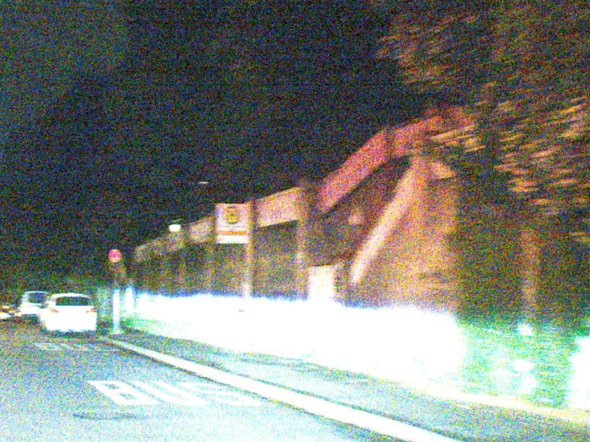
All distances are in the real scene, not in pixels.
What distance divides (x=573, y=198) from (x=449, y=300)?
3719mm

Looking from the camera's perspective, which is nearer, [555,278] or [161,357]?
[555,278]

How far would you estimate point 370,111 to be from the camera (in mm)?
22337

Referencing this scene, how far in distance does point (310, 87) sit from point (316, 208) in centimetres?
285

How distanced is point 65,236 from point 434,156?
54335mm

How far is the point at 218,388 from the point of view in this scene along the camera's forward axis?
634 inches

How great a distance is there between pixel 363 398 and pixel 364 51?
985 cm

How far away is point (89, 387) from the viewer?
15.7m

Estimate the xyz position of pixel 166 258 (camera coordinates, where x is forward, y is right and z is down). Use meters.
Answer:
(34.91, -4.54, 1.27)

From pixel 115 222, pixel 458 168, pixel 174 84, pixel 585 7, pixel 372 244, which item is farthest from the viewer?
pixel 115 222

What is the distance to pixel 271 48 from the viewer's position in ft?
73.3

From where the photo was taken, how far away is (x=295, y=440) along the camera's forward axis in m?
10.1

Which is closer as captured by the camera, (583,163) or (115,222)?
(583,163)

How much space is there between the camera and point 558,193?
11.4 metres

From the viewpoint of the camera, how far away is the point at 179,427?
11.0m

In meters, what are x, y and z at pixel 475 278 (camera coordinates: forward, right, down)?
(13.88, 2.49, 0.77)

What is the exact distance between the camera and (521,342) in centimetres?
1311

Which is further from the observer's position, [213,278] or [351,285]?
[213,278]

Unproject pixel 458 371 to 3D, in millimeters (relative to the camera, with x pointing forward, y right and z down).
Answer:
(14619, 2382, 2108)

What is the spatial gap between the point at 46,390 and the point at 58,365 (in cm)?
548

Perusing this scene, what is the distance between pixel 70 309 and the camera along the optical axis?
3524 cm

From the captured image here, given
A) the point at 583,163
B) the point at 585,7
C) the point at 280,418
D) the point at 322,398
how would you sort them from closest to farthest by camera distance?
the point at 585,7 → the point at 583,163 → the point at 280,418 → the point at 322,398

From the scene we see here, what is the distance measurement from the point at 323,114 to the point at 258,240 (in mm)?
3543
